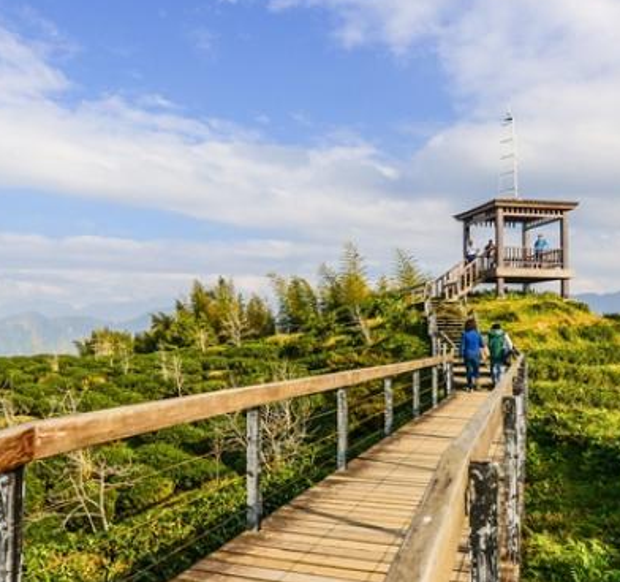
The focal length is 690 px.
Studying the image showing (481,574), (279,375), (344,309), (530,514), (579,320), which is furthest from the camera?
(344,309)

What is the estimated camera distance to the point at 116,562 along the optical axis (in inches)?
259

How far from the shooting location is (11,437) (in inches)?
96.4

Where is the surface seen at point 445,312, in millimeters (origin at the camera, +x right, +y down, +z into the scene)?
(5865, 984, 30445)

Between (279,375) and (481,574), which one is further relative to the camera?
(279,375)

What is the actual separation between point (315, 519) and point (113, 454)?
46.8ft

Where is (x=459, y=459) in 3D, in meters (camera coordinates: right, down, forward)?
(0.41, 0.46, 1.90)

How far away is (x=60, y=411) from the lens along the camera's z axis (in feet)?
68.4

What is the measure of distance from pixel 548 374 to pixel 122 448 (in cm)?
1357

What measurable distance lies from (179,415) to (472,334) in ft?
42.9

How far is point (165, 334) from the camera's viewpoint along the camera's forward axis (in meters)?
44.2

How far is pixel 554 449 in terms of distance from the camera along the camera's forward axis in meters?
13.9

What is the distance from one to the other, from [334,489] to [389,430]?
3649 millimetres

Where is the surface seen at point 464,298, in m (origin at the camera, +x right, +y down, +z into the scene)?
(7.38, 0.40, 33.66)

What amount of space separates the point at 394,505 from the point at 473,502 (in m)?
4.07

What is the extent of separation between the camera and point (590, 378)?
22.0m

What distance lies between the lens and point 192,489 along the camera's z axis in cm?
1786

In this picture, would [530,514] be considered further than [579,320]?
No

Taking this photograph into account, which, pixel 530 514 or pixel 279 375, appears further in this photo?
pixel 279 375

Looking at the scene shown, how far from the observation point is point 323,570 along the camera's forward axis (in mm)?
4169

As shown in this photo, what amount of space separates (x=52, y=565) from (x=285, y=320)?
37534 mm

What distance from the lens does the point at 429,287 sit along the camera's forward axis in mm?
33606

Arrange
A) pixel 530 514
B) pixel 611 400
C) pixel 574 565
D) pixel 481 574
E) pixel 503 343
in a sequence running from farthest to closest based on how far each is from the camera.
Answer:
pixel 611 400, pixel 503 343, pixel 530 514, pixel 574 565, pixel 481 574
